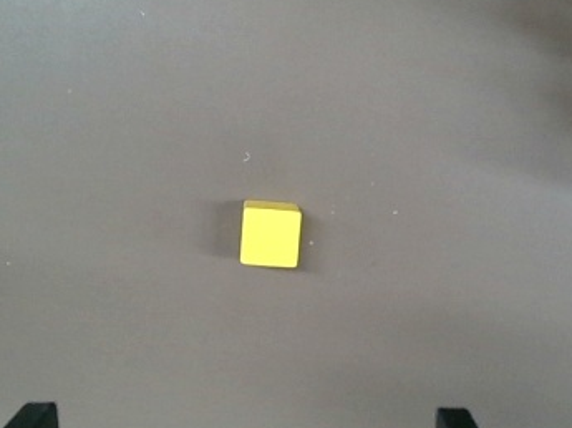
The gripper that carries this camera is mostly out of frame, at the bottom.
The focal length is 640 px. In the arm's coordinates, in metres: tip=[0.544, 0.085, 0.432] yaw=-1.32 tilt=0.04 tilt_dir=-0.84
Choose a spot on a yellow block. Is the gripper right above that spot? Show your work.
Yellow block: at (271, 228)
Where the gripper would land: (263, 216)
Offset right in the image ~ 0.007 m
Offset up in the image ~ -0.010 m
Image right, in the arm's axes = (cos(yaw), sin(yaw)) = (cos(-1.32), sin(-1.32)) = (0.248, -0.969)
Image up, in the arm's axes = (-sin(yaw), cos(yaw)) = (0.969, 0.248)
Move = offset right * image right + offset up * image up = 0.007 * (0.248, -0.969) + (-0.010) * (0.969, 0.248) = (-0.008, -0.009) m
Target = tip + move = (0.544, 0.085) + (-0.008, -0.009) = (0.536, 0.076) m
Length of the move = sqrt((-0.008)**2 + (-0.009)**2) = 0.012 m
Lined up (within 0.02 m)? 0.012 < 0.02, so yes
